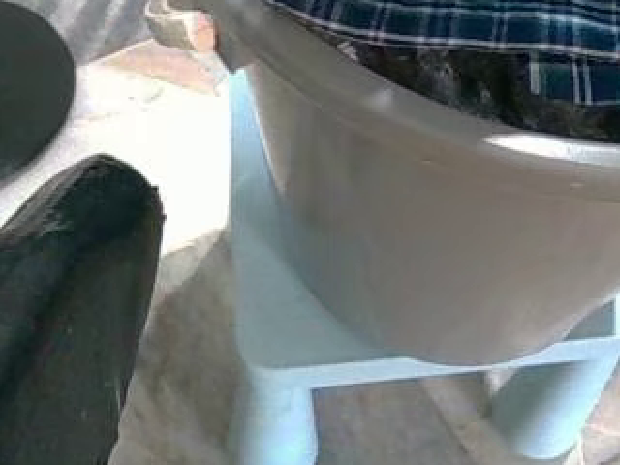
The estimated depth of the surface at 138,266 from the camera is 93 millimetres.
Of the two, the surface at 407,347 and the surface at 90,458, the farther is the surface at 407,347.
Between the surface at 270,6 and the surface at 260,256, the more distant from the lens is the surface at 260,256.
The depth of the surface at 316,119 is 271 millimetres.
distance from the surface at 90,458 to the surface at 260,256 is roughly 454 millimetres
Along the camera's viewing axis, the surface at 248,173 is 567 millimetres out.
